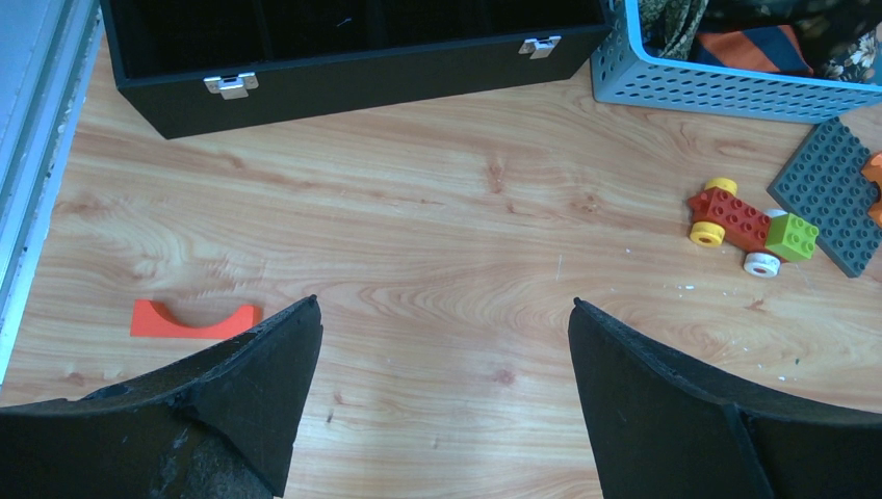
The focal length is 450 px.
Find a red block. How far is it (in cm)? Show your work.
Pixel: (718, 208)
Endpoints: (691, 197), (765, 237)
Size in the image = √((765 - 691)² + (237 - 197)²) = 84 px
Physical size ≈ 7.5 cm
Distance from the camera = focal length × physical size / size in the image = 450 × 7.5 / 84 = 40.2 cm
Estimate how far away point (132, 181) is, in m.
0.33
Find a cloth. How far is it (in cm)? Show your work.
Pixel: (760, 49)
Endpoints: (696, 41), (799, 51)
Size in the image = √((799 - 696)² + (51 - 41)²) = 103 px
Physical size ≈ 8.1 cm
Distance from the camera = focal length × physical size / size in the image = 450 × 8.1 / 103 = 35.4 cm
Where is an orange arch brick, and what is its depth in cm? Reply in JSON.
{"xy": [154, 322], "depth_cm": 29.5}
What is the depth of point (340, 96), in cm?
34.3
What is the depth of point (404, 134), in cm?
38.0
